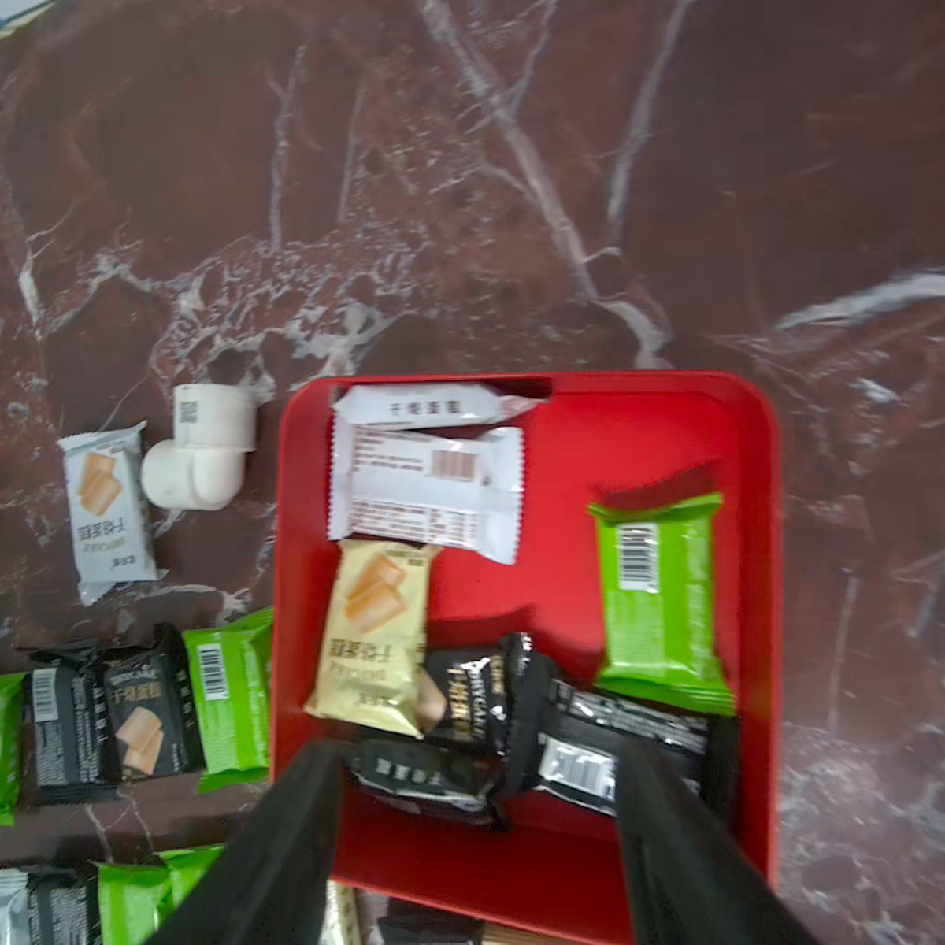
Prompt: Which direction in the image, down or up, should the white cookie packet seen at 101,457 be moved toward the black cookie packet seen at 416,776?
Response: down

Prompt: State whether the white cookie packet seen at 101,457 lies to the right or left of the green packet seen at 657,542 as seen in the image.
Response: left

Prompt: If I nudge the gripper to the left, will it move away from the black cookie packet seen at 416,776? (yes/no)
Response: no

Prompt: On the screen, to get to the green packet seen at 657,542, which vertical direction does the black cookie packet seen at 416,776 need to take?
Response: up

